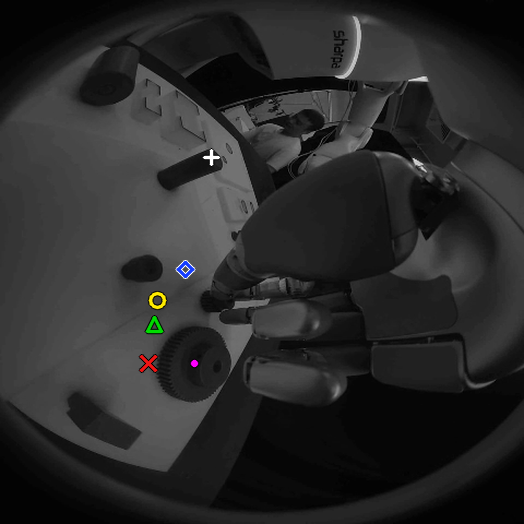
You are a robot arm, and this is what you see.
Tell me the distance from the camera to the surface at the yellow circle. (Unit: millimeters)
Estimated at 75 mm.
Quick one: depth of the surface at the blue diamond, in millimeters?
That's 100 mm.
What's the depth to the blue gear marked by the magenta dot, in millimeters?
The depth is 84 mm.
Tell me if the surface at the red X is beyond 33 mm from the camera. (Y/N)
Y.
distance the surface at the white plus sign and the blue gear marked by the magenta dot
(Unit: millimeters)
It's about 137 mm.
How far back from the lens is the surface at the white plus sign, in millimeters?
It's roughly 77 mm from the lens.
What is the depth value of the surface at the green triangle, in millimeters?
Close to 83 mm.
